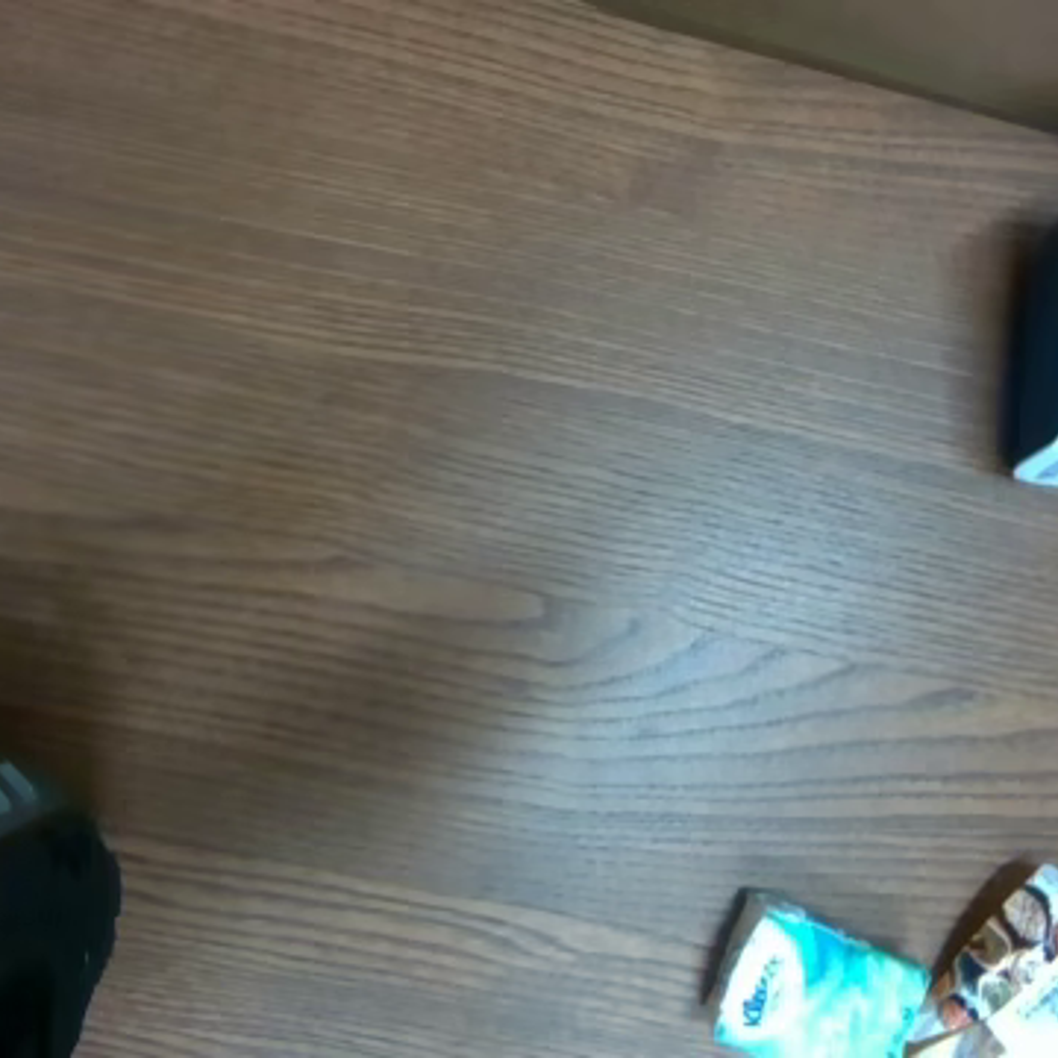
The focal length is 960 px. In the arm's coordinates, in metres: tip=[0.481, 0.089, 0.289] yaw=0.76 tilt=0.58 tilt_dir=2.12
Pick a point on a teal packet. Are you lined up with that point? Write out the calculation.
Teal packet: pixel (815, 997)
Spot straight below the gripper: (503, 692)
Offset right in the image ≈ 0.118 m
Offset up in the image ≈ -0.114 m
Image right, in the arm's axes = (cos(yaw), sin(yaw)) = (cos(0.76), sin(0.76)) = (0.725, 0.689)
Image up, in the arm's axes = (-sin(yaw), cos(yaw)) = (-0.689, 0.725)
Move = offset right × image right + offset up × image up = 0.118 × (0.725, 0.689) + (-0.114) × (-0.689, 0.725) = (0.164, -0.001) m
Target = tip + move = (0.481, 0.089) + (0.164, -0.001) = (0.645, 0.088) m
Distance to move = √(0.164² + (-0.001)²) = 0.164 m
Lined up (within 0.02 m)? 0.164 ≥ 0.02, so no
